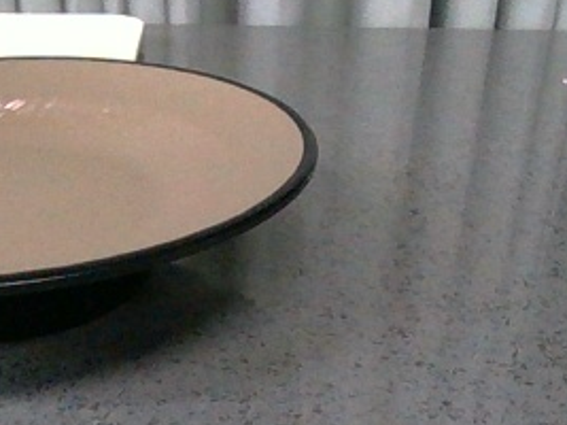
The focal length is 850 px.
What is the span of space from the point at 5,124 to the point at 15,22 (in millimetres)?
346

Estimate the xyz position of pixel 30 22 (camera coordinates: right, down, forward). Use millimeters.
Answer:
(-201, -150, 685)

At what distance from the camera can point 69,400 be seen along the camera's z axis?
0.761 ft

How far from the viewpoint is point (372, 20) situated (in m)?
0.779

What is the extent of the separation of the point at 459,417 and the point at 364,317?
0.060 meters

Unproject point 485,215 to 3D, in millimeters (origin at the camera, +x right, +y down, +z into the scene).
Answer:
(86, 2, 373)

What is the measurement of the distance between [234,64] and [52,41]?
139 millimetres

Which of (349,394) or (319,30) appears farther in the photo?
(319,30)

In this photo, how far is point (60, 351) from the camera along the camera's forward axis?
0.256 meters

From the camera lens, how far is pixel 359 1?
780mm

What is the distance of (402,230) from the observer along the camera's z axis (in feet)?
1.163

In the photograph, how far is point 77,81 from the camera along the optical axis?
37.7 centimetres

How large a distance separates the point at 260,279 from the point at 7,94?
0.153 meters

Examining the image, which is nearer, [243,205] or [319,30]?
[243,205]

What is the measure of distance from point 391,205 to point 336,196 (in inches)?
0.97

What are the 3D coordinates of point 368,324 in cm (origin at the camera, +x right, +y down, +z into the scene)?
(2.8, 3.7, 28.1)

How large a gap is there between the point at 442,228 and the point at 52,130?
170 mm

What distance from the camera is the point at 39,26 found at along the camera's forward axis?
67.1 centimetres

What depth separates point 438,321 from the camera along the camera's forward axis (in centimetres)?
28.5

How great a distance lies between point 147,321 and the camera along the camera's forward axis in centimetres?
27.5
